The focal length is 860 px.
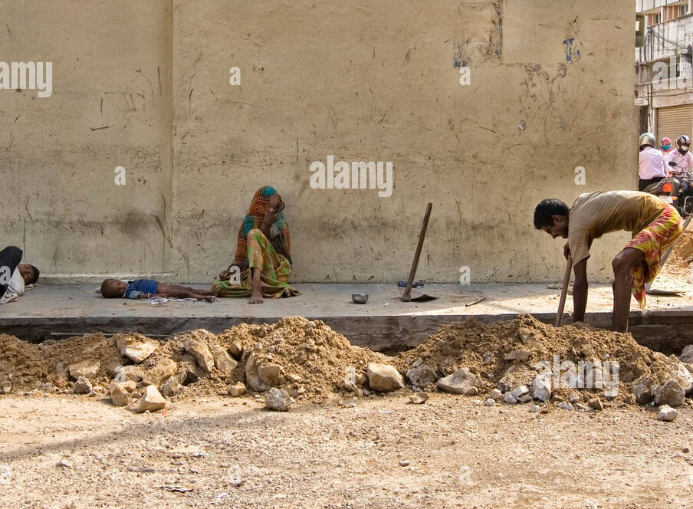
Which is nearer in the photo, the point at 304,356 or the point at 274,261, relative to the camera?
the point at 304,356

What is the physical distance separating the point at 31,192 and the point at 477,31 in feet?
15.0

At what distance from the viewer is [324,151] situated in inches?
325

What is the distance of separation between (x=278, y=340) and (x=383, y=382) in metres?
0.78

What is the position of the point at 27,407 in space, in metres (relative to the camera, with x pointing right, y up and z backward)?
(-1.94, -0.93, -5.31)

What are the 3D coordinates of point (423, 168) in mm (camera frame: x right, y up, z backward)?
(746, 835, -8317)

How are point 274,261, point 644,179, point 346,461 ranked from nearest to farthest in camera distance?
point 346,461 → point 274,261 → point 644,179

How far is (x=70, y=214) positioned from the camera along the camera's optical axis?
831 centimetres

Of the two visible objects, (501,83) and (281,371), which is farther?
(501,83)

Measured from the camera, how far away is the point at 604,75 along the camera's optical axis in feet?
27.4

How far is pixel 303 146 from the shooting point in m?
8.23

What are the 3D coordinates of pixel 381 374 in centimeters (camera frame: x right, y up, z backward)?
(23, -78, -565)

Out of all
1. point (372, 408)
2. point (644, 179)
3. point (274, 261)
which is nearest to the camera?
point (372, 408)

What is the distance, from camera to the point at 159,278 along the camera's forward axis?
826 centimetres

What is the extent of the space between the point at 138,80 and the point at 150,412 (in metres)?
4.08

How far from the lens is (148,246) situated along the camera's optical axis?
27.5 feet

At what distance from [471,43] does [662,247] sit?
304cm

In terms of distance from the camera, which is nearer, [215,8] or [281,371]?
[281,371]

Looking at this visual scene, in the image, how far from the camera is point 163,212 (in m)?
8.37

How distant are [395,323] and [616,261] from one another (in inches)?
67.8

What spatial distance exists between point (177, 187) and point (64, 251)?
127cm

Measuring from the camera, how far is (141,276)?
8.34m

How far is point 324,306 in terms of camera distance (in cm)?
712
